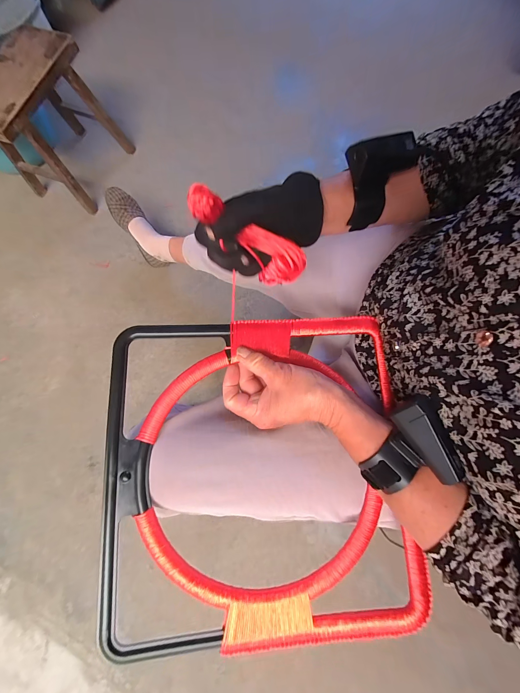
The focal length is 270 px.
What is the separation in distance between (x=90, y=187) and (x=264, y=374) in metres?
1.05

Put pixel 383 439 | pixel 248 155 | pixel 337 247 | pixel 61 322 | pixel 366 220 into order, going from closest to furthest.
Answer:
pixel 383 439 < pixel 366 220 < pixel 337 247 < pixel 61 322 < pixel 248 155

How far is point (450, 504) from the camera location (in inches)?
9.11

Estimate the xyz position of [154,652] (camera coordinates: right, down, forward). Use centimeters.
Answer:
(-10.0, 29.0, 25.3)

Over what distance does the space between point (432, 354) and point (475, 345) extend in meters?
0.04

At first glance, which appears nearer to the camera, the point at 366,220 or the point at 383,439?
the point at 383,439

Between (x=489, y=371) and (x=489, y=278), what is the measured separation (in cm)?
6.7

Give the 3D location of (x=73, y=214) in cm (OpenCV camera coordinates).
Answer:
(-67.5, -47.9, 96.7)

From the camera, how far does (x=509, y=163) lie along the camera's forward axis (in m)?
0.20

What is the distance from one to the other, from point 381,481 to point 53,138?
60.40 inches

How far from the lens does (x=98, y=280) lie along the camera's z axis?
92.2 centimetres

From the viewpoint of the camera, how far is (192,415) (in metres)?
0.32

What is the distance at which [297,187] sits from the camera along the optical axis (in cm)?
27.9

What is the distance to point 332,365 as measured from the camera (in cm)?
37.2

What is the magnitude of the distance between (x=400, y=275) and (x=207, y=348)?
633 mm

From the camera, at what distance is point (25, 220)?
3.096 feet

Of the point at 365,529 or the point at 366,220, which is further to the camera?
the point at 366,220

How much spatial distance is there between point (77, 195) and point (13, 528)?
3.454 feet

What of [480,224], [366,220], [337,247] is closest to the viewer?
[480,224]

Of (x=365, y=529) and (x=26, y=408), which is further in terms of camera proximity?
(x=26, y=408)

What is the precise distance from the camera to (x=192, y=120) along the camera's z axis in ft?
3.31

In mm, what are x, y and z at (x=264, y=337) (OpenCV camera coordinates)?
(6, -11, 322)

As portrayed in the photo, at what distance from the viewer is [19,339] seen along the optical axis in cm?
87.8
